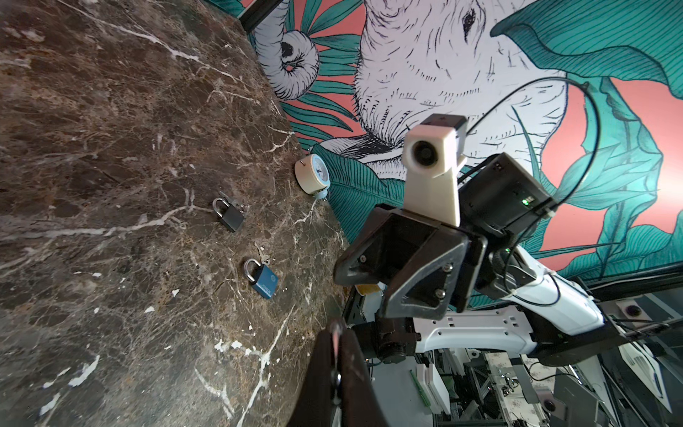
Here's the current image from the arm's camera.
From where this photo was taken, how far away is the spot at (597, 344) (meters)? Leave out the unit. 0.338
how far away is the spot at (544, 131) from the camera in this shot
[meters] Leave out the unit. 0.554
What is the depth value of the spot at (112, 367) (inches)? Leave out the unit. 8.1
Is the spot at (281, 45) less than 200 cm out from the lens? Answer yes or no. yes
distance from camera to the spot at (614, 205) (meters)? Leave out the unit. 0.560
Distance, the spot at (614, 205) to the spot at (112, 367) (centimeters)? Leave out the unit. 92.6
